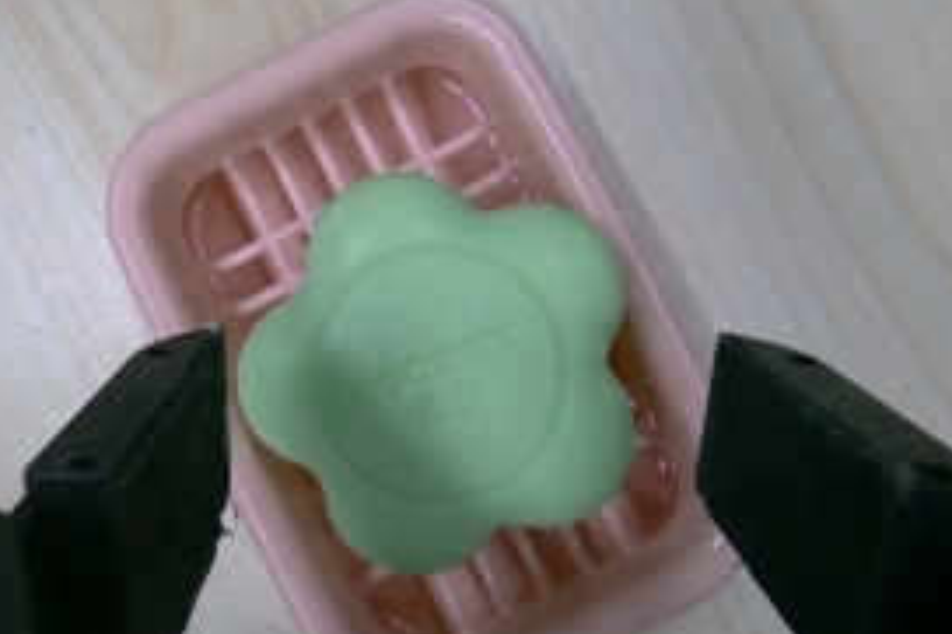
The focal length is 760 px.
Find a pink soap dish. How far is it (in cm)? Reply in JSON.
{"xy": [414, 89], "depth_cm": 14.7}
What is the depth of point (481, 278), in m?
0.11
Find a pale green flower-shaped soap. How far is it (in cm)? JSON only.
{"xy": [432, 387], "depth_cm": 11.4}
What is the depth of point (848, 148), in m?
0.16
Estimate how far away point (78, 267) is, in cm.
17.2
